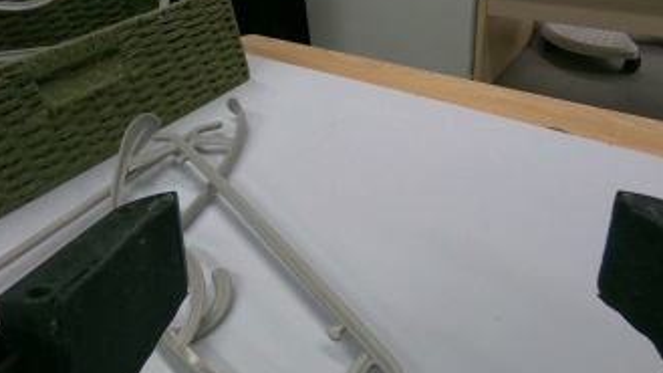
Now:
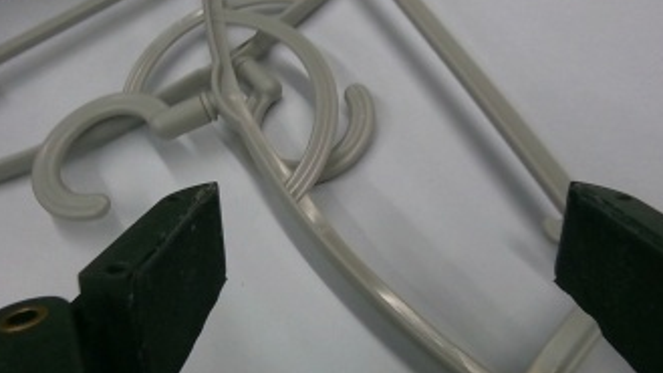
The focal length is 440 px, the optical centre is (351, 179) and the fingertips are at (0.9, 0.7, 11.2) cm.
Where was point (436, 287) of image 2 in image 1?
out of view
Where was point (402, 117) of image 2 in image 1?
[251, 283]
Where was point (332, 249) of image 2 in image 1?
out of view
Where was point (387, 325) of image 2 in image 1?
out of view
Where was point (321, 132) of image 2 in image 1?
[195, 303]
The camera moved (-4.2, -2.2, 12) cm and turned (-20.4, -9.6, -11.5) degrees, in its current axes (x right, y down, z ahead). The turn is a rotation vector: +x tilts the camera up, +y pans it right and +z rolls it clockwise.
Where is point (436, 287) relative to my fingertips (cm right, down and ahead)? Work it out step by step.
Match in image 1: out of view, so can't triangulate
Depth: about 15.7 cm
Right of the camera = (x - centre x) * depth / focal length = (436 - 351) * 15.7 / 440 = 3.0 cm
Down from the camera = (y - centre y) * depth / focal length = (287 - 179) * 15.7 / 440 = 3.9 cm
From the fingertips = (right, down, depth) - fingertips = (3.0, 3.9, 15.7) - (0.9, 0.7, 11.2) = (2.1, 3.2, 4.5) cm
Would closing now pinch that exact spot? no
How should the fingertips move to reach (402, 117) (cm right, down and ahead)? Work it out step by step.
Match in image 1: (251, 283)
Lens distortion: small
With the camera's turn undone = (251, 283) rotated by (20.4, 9.6, 11.5) degrees = (325, 110)
Disparity in x = 325 - 402 = -77 px
Pixels from centre = 325 - 351 = -26 px
Depth = (focal length * move right - pixels from centre * move ahead) / disparity = (440 * (-4.2) - (-26) * 12) / (-77) = (-1848 - (-312)) / (-77) = -1536 / (-77) = 19.9 cm
Right of the camera = (x - centre x) * depth / focal length = (402 - 351) * 19.9 / 440 = 2.3 cm
Down from the camera = (y - centre y) * depth / focal length = (117 - 179) * 19.9 / 440 = -2.8 cm
From the fingertips = (right, down, depth) - fingertips = (2.3, -2.8, 19.9) - (0.9, 0.7, 11.2) = (1.4, -3.5, 8.7) cm
Would closing now pinch that exact spot? no
